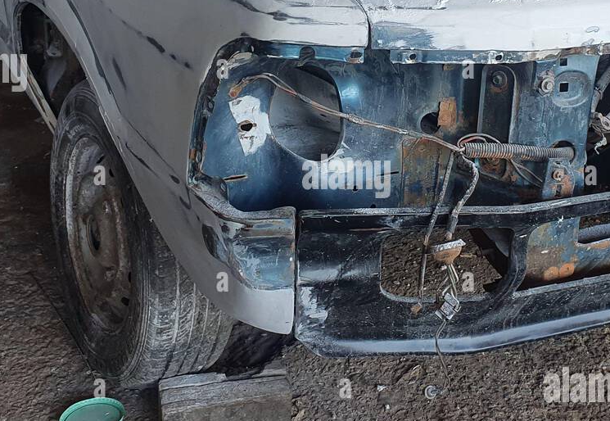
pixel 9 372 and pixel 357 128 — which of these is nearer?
pixel 357 128

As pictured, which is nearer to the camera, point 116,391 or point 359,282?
point 359,282

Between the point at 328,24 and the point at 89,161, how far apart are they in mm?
1153

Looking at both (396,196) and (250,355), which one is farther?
(250,355)

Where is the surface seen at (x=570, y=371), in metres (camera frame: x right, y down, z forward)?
(0.79, 0.48, 2.71)

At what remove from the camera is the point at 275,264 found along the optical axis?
1818mm

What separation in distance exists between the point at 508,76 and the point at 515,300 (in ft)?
1.63

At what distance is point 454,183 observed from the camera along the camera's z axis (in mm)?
2061

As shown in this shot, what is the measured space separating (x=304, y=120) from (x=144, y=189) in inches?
15.6

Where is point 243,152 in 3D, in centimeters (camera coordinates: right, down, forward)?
(-13, -12, 189)

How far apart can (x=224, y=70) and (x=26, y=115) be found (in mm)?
2822

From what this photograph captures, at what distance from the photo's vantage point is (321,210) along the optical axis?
1.81 m

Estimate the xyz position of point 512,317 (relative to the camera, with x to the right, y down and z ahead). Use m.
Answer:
(0.47, 0.24, 2.07)

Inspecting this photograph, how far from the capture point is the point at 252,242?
1794mm

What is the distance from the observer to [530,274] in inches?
80.6

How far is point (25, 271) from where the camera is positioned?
3.12 m

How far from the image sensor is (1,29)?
9.91 ft

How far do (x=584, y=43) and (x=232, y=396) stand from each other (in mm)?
1282

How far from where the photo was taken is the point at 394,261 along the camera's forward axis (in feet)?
10.4

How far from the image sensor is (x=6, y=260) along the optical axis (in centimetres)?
318

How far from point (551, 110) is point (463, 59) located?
0.33 metres
